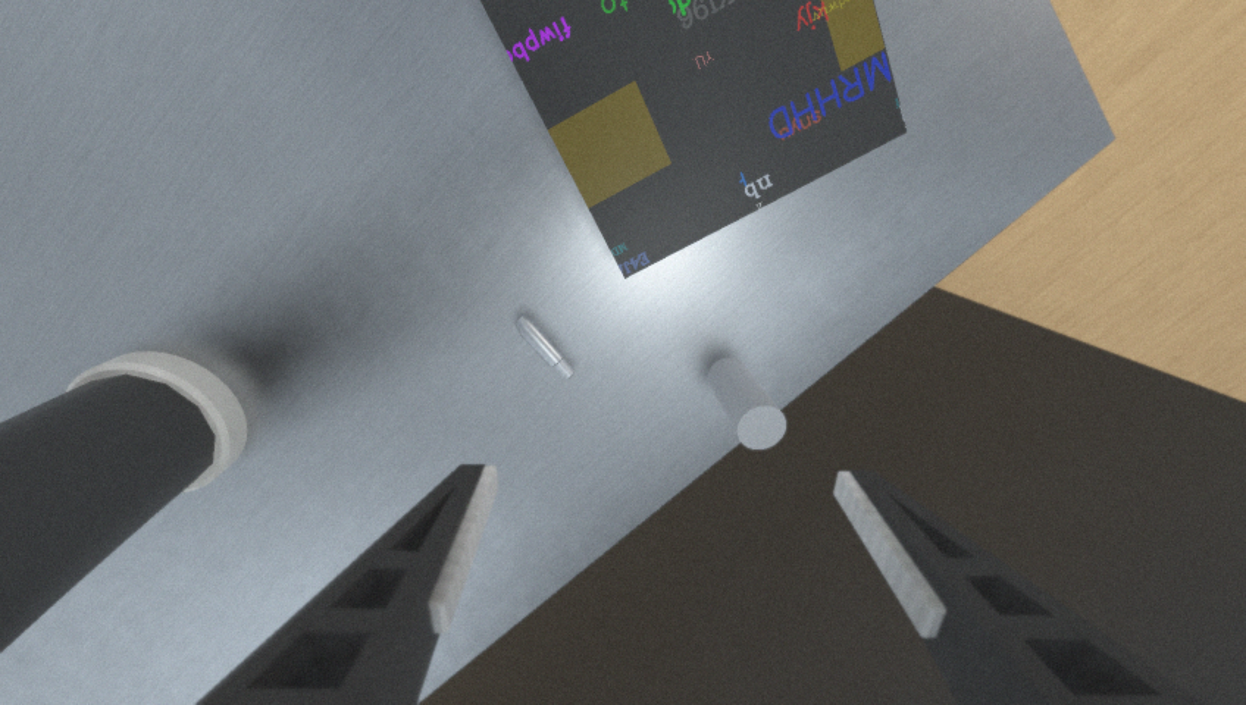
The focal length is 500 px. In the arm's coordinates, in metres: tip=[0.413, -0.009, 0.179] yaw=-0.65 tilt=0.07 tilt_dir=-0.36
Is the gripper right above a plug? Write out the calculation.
Plug: pixel (542, 345)
Spot straight below the gripper: (608, 254)
Error right in the image: about -0.040 m
Error up in the image: about -0.053 m
Image right, in the arm's axes = (cos(yaw), sin(yaw)) = (cos(-0.65), sin(-0.65)) = (0.796, -0.605)
Image up, in the arm's axes = (-sin(yaw), cos(yaw)) = (0.605, 0.796)
Move = error right * image right + error up * image up = -0.040 * (0.796, -0.605) + (-0.053) * (0.605, 0.796) = (-0.064, -0.018) m
New position = tip + move = (0.413, -0.009) + (-0.064, -0.018) = (0.349, -0.027) m
Distance to move = sqrt((-0.064)^2 + (-0.018)^2) = 0.066 m
Lined up (within 0.02 m)? 0.066 >= 0.02, so no
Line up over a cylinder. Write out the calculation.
Cylinder: pixel (747, 404)
Spot straight below the gripper: (608, 254)
Error right in the image: about 0.073 m
Error up in the image: about -0.069 m
Image right, in the arm's axes = (cos(yaw), sin(yaw)) = (cos(-0.65), sin(-0.65)) = (0.796, -0.605)
Image up, in the arm's axes = (-sin(yaw), cos(yaw)) = (0.605, 0.796)
Move = error right * image right + error up * image up = 0.073 * (0.796, -0.605) + (-0.069) * (0.605, 0.796) = (0.016, -0.099) m
New position = tip + move = (0.413, -0.009) + (0.016, -0.099) = (0.429, -0.108) m
Distance to move = sqrt(0.016^2 + (-0.099)^2) = 0.100 m
Lined up already (within 0.02 m)? 0.100 >= 0.02, so no
